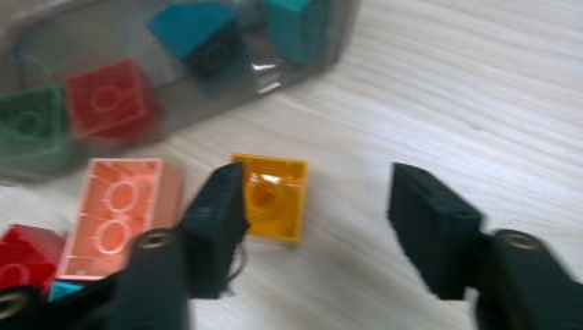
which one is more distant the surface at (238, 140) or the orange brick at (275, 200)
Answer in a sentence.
Comparing the surface at (238, 140) with the orange brick at (275, 200), the object at greater depth is the surface at (238, 140).
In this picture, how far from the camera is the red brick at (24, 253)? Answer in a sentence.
From where the picture was taken, the red brick at (24, 253) is about 4.7 inches away.
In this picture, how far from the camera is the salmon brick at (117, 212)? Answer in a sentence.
The salmon brick at (117, 212) lies at roughly 4.7 inches from the camera.
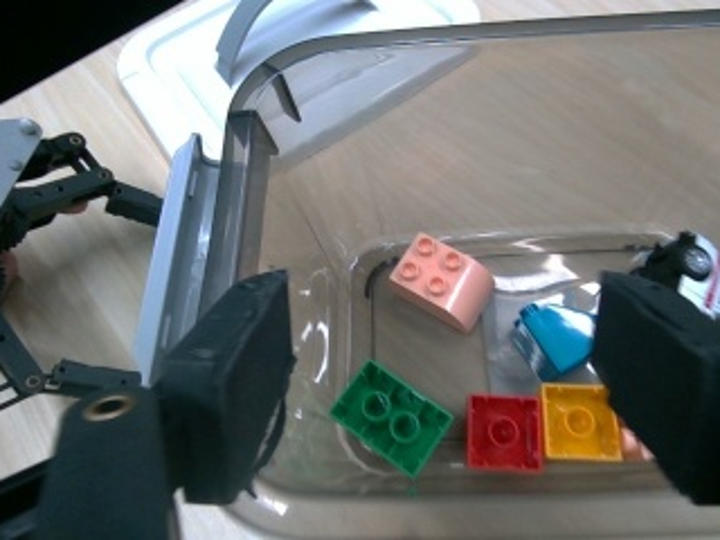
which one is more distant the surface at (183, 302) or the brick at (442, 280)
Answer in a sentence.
Comparing the surface at (183, 302) with the brick at (442, 280), the object at greater depth is the brick at (442, 280).
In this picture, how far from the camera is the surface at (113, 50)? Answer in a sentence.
From where the picture was taken, the surface at (113, 50) is about 15.2 inches away.
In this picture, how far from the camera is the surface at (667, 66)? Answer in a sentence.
The surface at (667, 66) lies at roughly 7.1 inches from the camera.
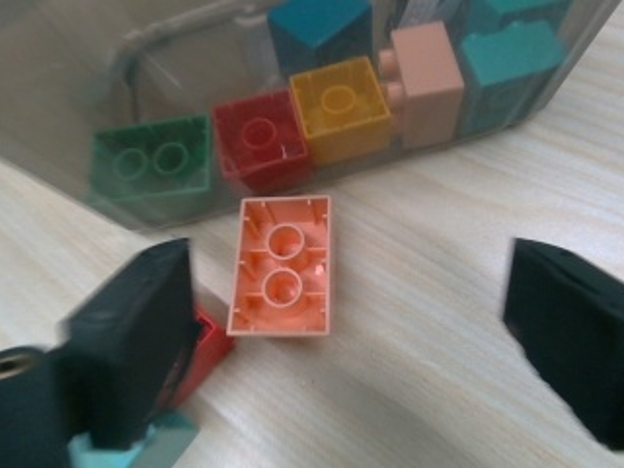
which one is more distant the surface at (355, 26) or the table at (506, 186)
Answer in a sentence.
Comparing the surface at (355, 26) with the table at (506, 186), the object at greater depth is the table at (506, 186).
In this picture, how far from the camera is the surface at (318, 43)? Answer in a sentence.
From where the picture was taken, the surface at (318, 43) is about 4.2 inches away.
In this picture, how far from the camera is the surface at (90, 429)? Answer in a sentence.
The surface at (90, 429) lies at roughly 2.4 inches from the camera.
